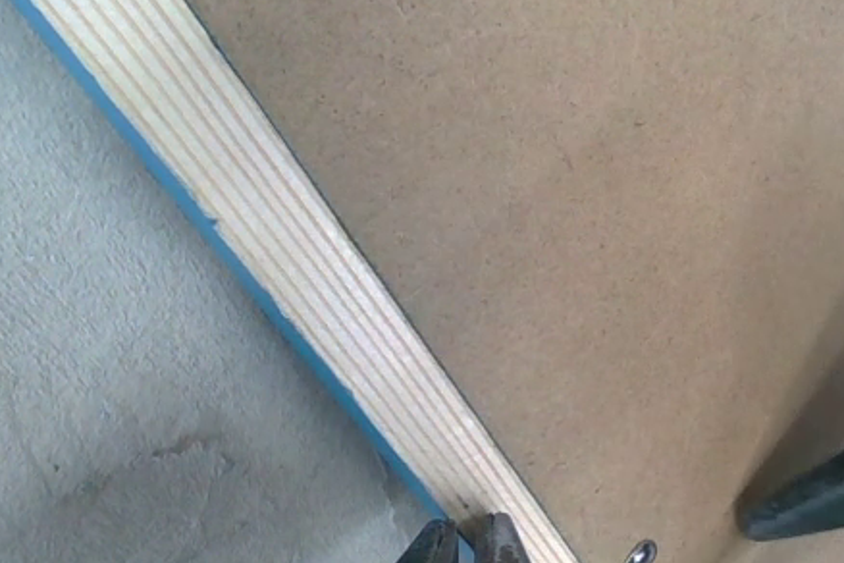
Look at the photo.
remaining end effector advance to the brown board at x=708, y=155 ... 0.062 meters.
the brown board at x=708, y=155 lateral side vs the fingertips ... Right.
